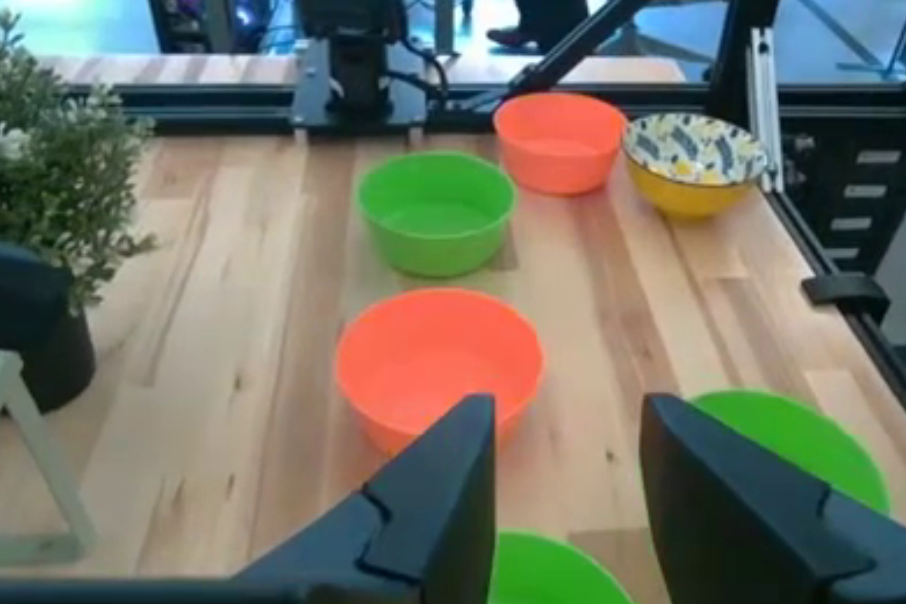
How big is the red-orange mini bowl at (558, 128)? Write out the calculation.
Real size ~ 11.2 cm
Edges: (500, 144), (621, 144)
Size in pixels = 621 - 500 = 121 px
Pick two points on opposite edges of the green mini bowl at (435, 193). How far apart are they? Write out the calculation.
Real size ~ 11.4 cm
Edges: (363, 214), (509, 214)
Size in pixels = 509 - 363 = 146 px
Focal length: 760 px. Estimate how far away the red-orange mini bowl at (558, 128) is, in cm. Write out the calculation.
Distance = focal length * real size / size in pixels = 760 * 11.2 / 121 = 70.3 cm
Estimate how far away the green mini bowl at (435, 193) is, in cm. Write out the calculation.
Distance = focal length * real size / size in pixels = 760 * 11.4 / 146 = 59.3 cm
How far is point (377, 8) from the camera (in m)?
0.64
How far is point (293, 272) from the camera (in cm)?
55.7
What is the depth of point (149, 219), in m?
0.60
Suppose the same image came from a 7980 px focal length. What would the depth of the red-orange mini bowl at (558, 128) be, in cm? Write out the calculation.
Distance = focal length * real size / size in pixels = 7980 * 11.2 / 121 = 738.6 cm
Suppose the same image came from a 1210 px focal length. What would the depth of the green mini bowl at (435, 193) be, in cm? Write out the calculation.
Distance = focal length * real size / size in pixels = 1210 * 11.4 / 146 = 94.5 cm
